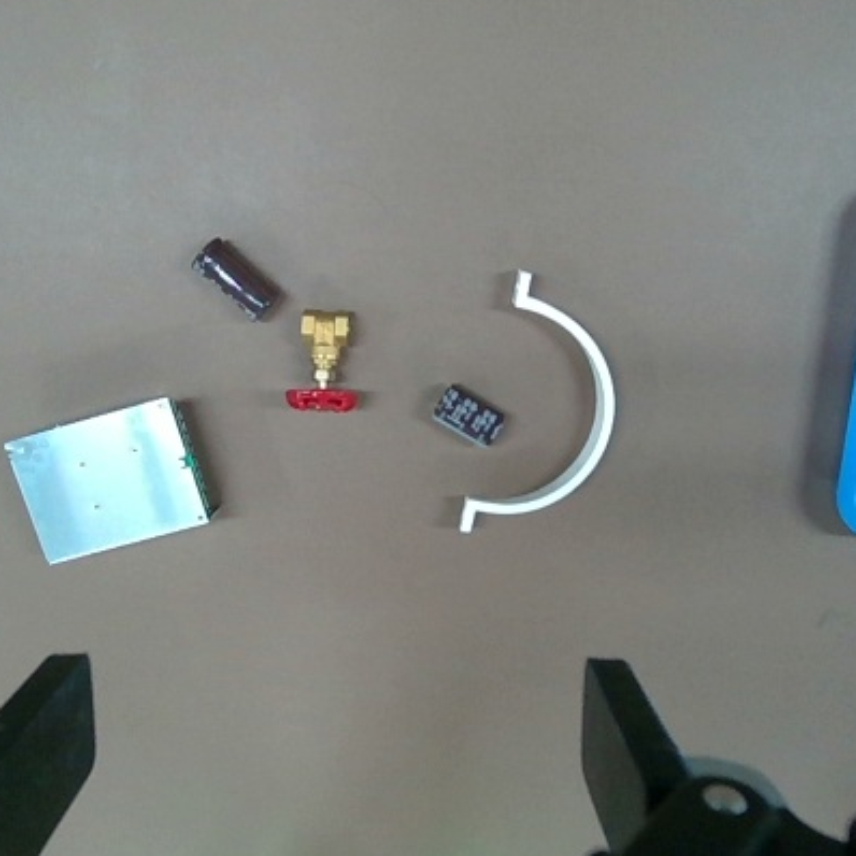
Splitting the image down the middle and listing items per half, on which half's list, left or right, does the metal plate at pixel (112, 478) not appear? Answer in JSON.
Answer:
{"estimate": "right"}
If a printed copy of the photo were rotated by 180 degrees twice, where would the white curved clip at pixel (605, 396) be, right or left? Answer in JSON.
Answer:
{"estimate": "right"}
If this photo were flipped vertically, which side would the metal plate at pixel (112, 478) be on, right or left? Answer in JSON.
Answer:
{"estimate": "left"}
